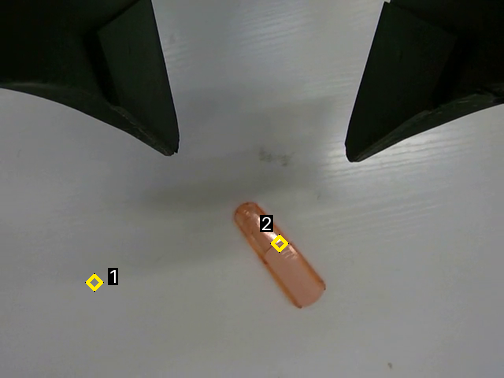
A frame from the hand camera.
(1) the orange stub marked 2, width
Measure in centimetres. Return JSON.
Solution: {"value_cm": 2.5}
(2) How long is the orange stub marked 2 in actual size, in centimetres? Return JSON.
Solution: {"value_cm": 8.7}
